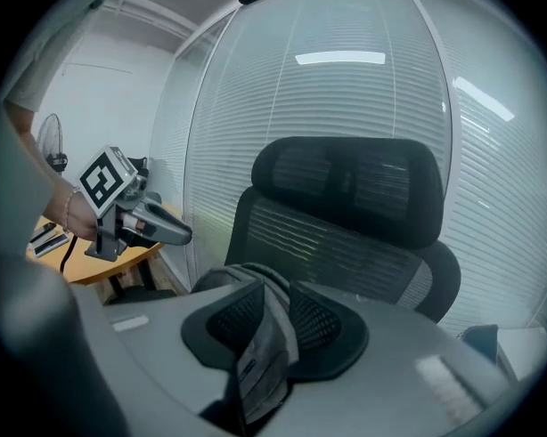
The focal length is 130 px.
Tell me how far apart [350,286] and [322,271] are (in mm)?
84

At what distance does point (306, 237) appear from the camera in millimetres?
334

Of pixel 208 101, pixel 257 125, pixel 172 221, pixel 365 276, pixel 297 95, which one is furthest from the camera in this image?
pixel 208 101

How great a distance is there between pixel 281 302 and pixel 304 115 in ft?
1.571

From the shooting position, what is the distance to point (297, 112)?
343mm

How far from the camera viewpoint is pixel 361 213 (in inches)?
8.07

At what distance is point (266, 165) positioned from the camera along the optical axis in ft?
0.971

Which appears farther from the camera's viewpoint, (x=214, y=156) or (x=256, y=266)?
(x=214, y=156)

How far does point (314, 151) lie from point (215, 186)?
1.561ft

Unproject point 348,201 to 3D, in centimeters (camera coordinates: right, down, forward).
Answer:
(13.3, -3.0, 21.8)

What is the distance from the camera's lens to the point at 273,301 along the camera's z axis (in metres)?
0.223

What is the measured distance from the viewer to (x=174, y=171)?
768 mm

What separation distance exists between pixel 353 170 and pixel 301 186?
105mm

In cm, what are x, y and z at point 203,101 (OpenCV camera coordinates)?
(-39.1, -65.1, 55.6)

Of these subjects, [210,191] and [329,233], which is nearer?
[329,233]

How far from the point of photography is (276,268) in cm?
39.3

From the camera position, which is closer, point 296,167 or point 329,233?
point 296,167

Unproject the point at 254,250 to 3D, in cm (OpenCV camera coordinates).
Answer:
(-6.1, 10.2, 41.8)

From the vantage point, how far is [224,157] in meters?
0.523

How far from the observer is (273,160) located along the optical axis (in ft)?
0.951

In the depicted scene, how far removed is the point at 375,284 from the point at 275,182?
34.7cm

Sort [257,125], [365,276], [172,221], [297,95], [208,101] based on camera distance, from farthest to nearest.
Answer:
[208,101] → [257,125] → [297,95] → [365,276] → [172,221]

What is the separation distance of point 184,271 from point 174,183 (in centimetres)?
68.3
